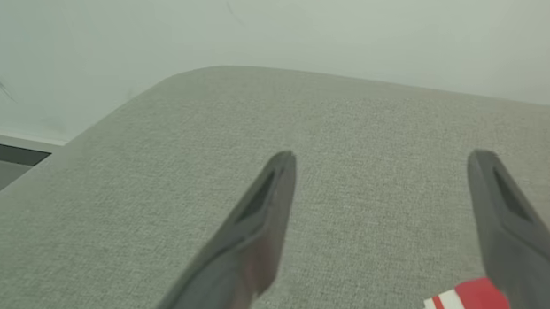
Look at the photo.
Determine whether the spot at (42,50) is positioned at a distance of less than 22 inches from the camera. no
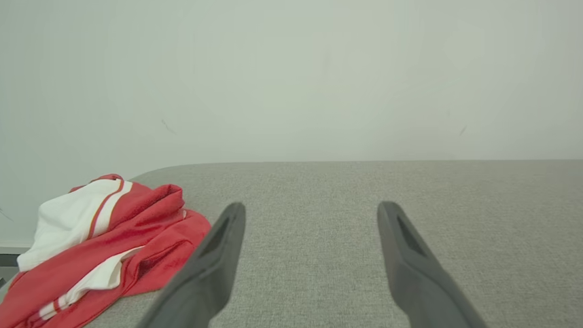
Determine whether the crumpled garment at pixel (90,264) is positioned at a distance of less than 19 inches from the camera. yes
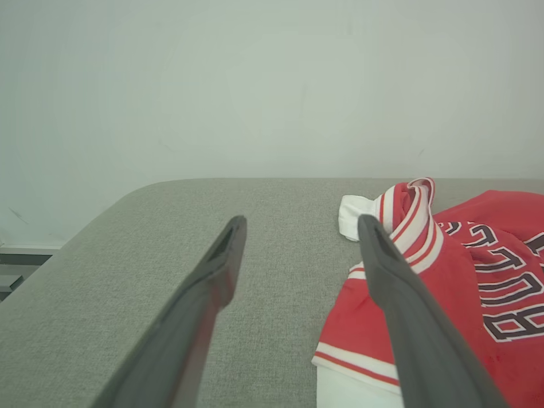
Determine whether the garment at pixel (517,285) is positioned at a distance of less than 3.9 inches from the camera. no
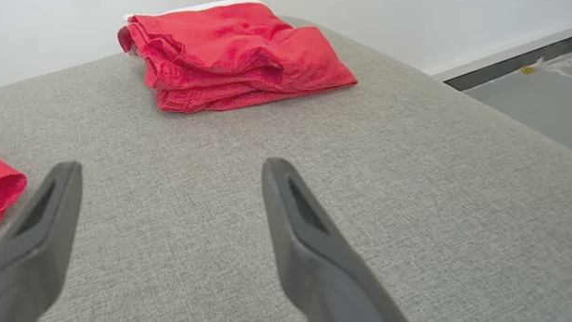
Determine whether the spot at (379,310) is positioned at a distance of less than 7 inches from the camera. yes
